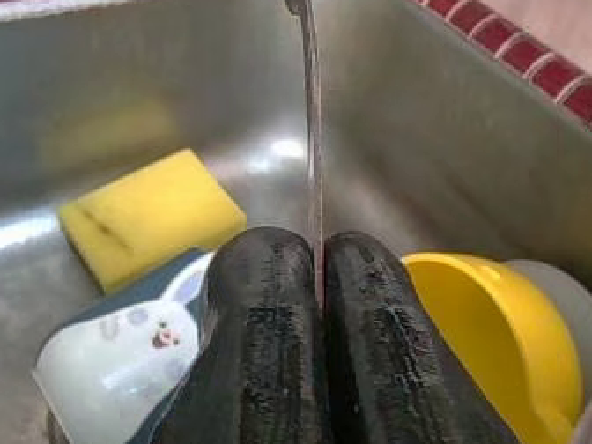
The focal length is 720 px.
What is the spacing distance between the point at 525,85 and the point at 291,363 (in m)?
0.284

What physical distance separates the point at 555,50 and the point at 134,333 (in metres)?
0.228

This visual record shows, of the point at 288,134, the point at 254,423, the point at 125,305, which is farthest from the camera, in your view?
the point at 288,134

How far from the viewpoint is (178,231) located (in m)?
0.401

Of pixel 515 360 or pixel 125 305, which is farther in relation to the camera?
pixel 125 305

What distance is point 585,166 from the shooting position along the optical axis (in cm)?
30.6

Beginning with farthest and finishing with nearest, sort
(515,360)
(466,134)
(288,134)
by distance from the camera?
(288,134) → (466,134) → (515,360)

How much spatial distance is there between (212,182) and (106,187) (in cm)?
6.3

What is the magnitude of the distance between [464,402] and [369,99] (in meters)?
0.361

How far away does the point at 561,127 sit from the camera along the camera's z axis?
1.023 ft

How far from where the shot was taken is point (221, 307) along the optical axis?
0.083 meters

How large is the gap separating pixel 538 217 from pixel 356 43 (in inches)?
5.69

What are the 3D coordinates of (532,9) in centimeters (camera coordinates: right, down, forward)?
(11.6, -10.5, 35.5)

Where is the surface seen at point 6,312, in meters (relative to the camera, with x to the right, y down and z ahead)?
(-0.160, 0.050, 0.381)

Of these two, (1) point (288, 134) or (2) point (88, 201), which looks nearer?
(2) point (88, 201)

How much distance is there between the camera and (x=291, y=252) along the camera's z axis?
0.094m

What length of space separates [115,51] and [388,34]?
0.148 metres

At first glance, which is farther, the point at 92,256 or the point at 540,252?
the point at 92,256

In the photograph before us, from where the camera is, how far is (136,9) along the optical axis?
36.4cm

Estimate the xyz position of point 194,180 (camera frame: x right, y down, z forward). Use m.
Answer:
(-0.062, -0.025, 0.425)

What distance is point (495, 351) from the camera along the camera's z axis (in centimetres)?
28.8

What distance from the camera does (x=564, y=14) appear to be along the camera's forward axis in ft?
1.153

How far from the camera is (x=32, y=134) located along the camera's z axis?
0.380 m
